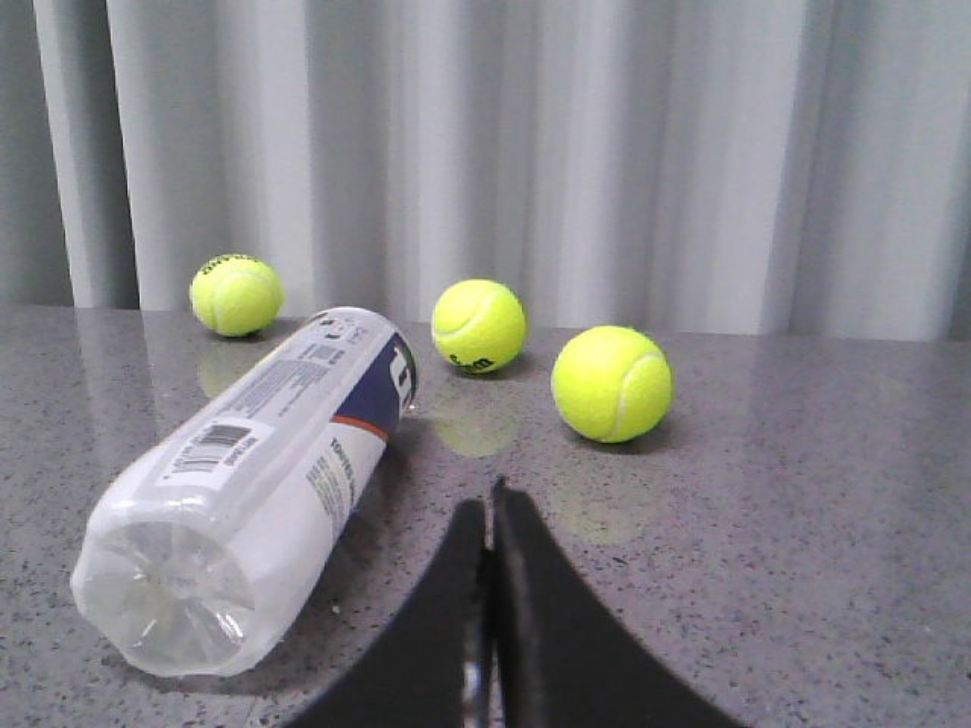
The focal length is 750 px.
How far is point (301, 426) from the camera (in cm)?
28.1
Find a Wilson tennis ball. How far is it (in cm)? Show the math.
Position in the image: (477, 317)
Edge pixels: (431, 326), (525, 326)
Size in the image = 525 - 431 = 94 px
Real size ≈ 6.7 cm
Depth = focal length × real size / size in the image = 750 × 6.7 / 94 = 53.5 cm
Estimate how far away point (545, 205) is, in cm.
65.9
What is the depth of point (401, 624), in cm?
7.9
